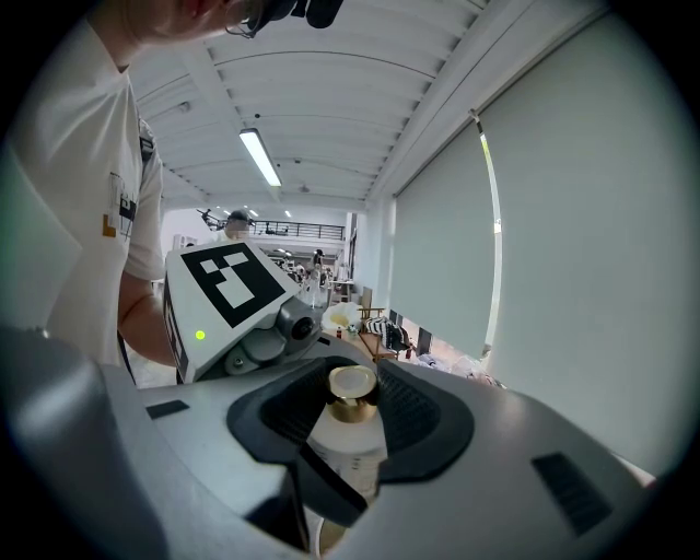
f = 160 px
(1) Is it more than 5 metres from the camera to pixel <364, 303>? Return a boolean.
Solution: false
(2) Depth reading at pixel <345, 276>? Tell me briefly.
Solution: 4.22 metres or so.
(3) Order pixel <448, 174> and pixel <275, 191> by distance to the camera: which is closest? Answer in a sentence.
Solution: Pixel <448, 174> is closest.
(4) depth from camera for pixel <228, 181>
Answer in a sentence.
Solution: The camera is 2.55 metres from pixel <228, 181>.
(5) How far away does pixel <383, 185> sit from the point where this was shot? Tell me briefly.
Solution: 2.35 metres.
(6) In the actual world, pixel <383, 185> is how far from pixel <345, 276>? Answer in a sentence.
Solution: That's roughly 2.43 metres.
